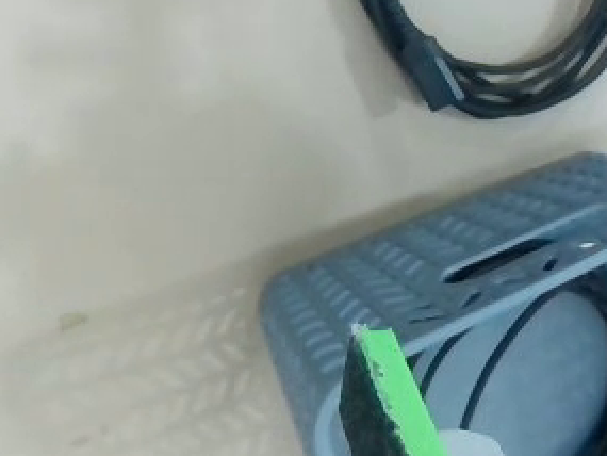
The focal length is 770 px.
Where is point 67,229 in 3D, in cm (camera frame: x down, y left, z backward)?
(0.2, 10.1, -32.1)

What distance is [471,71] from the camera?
345 millimetres

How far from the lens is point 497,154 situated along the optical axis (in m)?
0.367

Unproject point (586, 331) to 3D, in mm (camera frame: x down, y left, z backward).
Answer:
(59, -154, -405)

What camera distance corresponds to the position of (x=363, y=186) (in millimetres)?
352

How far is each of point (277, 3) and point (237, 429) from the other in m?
0.198

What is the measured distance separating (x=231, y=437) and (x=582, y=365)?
196 mm

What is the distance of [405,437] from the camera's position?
10.6cm

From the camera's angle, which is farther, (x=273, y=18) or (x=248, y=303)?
(x=248, y=303)

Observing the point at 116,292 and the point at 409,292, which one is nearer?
the point at 409,292

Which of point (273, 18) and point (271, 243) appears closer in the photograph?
point (273, 18)

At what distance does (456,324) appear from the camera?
0.239m

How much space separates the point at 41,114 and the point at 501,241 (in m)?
0.193

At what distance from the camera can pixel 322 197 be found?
0.348 meters

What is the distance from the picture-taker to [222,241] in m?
0.340

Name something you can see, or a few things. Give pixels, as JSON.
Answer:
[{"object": "coiled cable", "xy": [554, 376]}]

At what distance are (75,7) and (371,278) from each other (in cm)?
16.3

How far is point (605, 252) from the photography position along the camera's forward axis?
248mm
